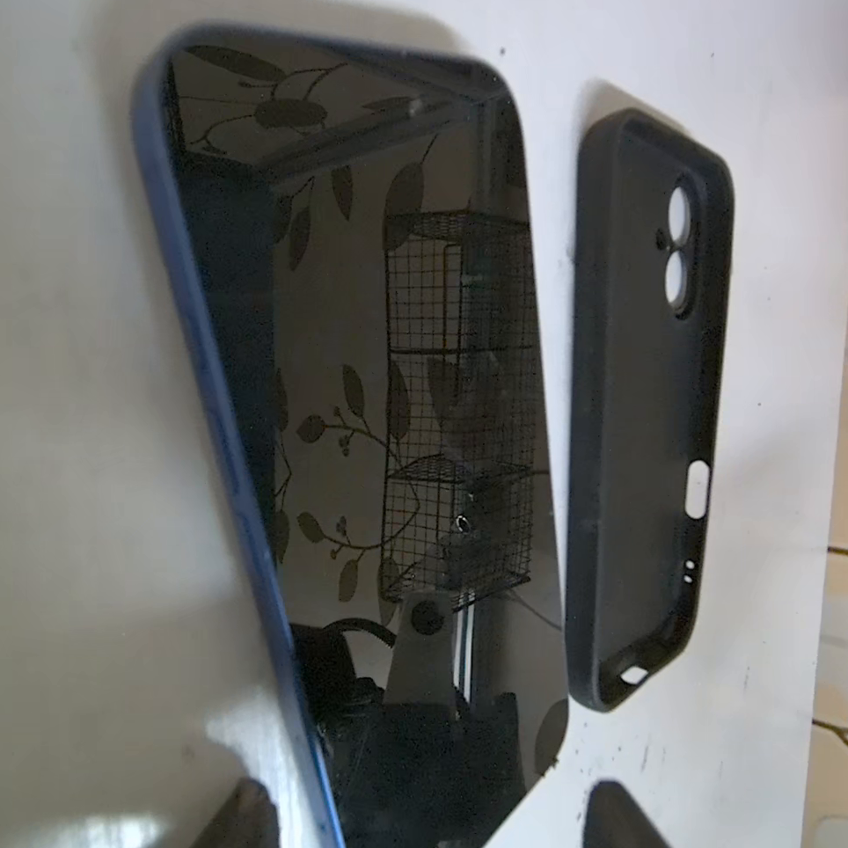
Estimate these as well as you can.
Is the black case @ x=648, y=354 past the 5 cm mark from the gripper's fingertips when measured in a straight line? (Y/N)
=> Y.
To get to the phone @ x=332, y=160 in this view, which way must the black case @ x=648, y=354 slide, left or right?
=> Left.
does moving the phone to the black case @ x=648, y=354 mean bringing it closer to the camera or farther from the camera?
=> Farther.
